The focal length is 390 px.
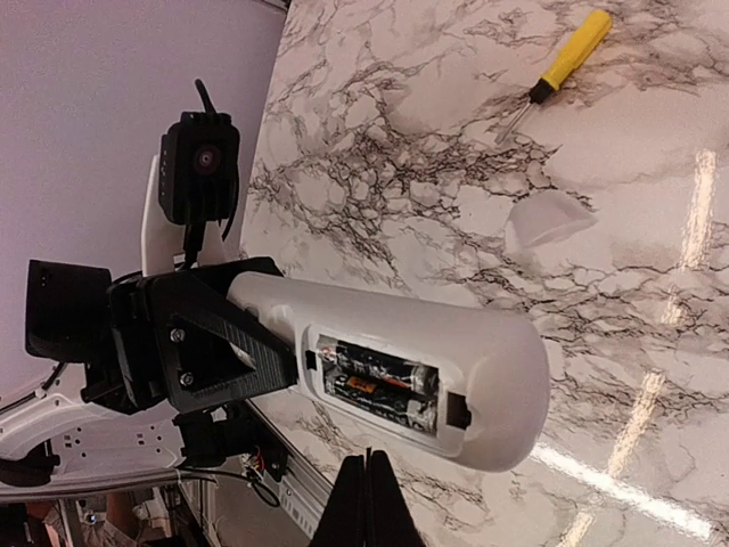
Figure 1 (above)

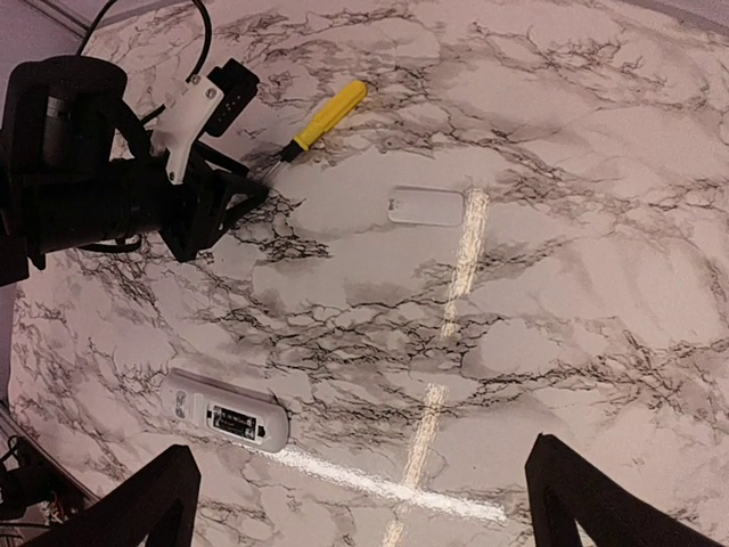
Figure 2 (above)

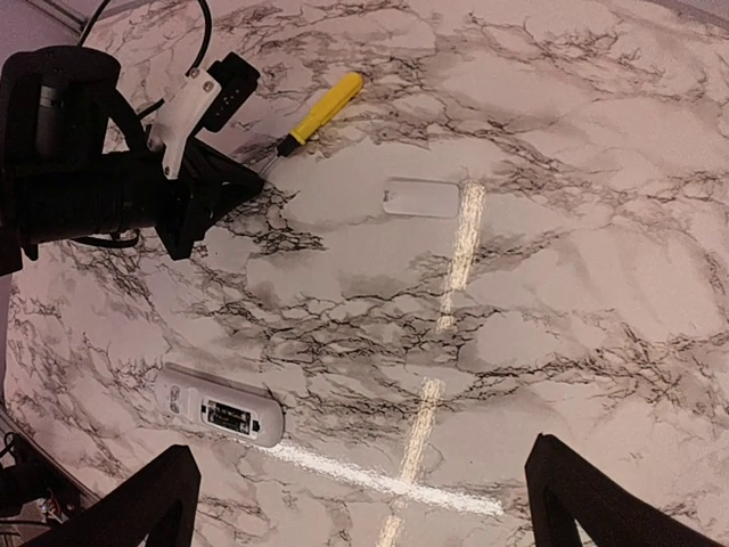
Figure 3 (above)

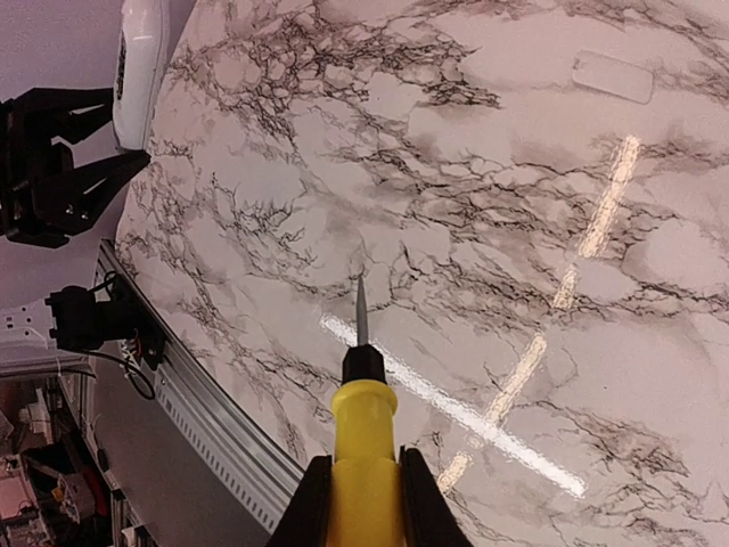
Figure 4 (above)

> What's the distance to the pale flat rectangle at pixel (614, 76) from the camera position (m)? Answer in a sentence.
The distance between the lens and the pale flat rectangle at pixel (614, 76) is 0.214 metres.
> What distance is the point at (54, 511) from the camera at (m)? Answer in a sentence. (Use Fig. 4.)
Measured from the camera, the point at (54, 511) is 1.981 metres away.
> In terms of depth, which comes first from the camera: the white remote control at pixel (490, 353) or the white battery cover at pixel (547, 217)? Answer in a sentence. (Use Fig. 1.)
Comparing the white remote control at pixel (490, 353) and the white battery cover at pixel (547, 217), the smaller distance from the camera belongs to the white remote control.
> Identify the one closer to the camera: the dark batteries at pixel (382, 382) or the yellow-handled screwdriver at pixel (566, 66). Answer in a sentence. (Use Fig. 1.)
Comparing the dark batteries at pixel (382, 382) with the yellow-handled screwdriver at pixel (566, 66), the nearer to the camera is the dark batteries.
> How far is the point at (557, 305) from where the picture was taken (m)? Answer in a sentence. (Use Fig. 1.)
The scene depth at the point at (557, 305) is 0.268 metres.
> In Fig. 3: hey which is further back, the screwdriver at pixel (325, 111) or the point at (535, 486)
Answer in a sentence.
Between the screwdriver at pixel (325, 111) and the point at (535, 486), the greater distance from the camera belongs to the screwdriver at pixel (325, 111).
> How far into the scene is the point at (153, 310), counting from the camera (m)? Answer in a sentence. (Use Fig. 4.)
Measured from the camera, the point at (153, 310) is 0.538 metres away.
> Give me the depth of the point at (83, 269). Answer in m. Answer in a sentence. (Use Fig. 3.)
The range from the camera to the point at (83, 269) is 0.417 metres.
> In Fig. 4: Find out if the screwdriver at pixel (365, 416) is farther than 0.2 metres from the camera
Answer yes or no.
no
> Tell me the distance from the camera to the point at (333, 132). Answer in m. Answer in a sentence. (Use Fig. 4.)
Seen from the camera, the point at (333, 132) lies at a depth of 0.351 metres.
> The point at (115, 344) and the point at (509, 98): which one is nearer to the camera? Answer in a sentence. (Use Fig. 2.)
Checking the point at (115, 344) against the point at (509, 98), the one with less depth is the point at (509, 98).
